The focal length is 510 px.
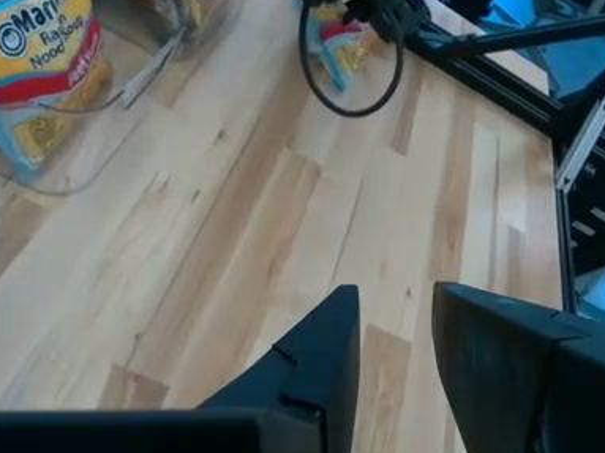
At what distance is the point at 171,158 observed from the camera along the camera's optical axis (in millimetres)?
461

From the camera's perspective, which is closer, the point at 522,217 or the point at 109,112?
the point at 109,112

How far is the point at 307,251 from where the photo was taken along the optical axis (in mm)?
467

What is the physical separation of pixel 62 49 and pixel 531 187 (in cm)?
58.0

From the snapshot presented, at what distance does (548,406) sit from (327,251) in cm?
41.7

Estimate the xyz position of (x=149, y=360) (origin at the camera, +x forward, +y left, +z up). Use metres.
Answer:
(0.362, 0.104, -0.092)

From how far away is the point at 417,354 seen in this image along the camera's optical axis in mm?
454

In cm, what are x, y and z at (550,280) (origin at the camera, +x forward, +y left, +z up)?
(58.9, -29.8, -6.5)

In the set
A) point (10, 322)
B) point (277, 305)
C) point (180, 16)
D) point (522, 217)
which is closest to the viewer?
point (10, 322)

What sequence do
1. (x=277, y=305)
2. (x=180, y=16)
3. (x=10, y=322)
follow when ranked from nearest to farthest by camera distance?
(x=10, y=322) → (x=277, y=305) → (x=180, y=16)

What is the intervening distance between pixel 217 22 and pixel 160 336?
376mm

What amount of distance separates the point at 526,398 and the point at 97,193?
401 mm

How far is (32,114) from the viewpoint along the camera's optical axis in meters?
0.371

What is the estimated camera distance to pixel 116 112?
0.463 m

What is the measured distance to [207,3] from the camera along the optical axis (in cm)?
49.5

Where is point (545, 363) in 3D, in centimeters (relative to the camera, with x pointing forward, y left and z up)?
(6.1, -3.0, -1.7)

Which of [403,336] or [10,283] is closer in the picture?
[10,283]

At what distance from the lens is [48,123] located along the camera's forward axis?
387 mm

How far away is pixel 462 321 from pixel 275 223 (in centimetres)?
38.6

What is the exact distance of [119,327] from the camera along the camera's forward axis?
1.201 feet

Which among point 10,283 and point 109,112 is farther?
point 109,112

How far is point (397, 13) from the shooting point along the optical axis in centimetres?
49.7

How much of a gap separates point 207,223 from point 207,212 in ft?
0.037
